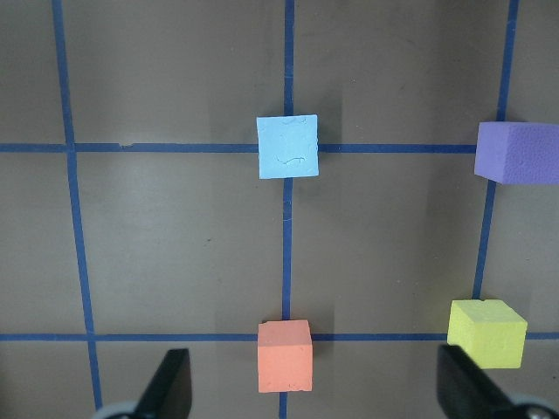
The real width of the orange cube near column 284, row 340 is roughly 6.1 cm.
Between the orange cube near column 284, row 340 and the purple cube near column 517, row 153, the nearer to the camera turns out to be the purple cube.
